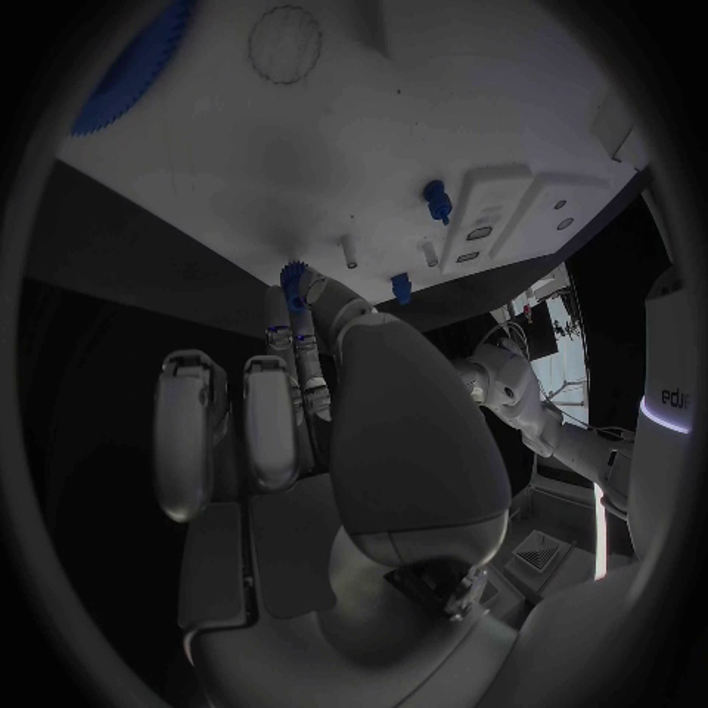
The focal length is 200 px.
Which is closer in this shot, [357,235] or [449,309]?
[357,235]

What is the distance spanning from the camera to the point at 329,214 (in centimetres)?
10.8

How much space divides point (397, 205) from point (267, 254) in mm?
91

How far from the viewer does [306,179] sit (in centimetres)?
8.2

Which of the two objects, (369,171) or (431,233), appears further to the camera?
(431,233)

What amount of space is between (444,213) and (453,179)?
0.020 metres

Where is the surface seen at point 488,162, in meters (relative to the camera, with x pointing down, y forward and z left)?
(-0.092, 0.079, -0.084)

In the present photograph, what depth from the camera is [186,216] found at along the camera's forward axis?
0.074 m

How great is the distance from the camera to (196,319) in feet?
0.568

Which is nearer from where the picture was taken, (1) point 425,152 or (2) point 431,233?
(1) point 425,152

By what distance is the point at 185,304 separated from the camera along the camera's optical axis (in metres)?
0.144

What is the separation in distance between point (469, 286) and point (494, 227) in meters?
0.180

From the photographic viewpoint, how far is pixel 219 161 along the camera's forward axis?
2.30 inches

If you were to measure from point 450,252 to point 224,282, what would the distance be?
19.8cm

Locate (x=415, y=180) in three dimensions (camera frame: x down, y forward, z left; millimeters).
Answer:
(-80, 94, -39)

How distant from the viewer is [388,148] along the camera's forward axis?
0.243ft

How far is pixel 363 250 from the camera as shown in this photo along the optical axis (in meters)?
0.150
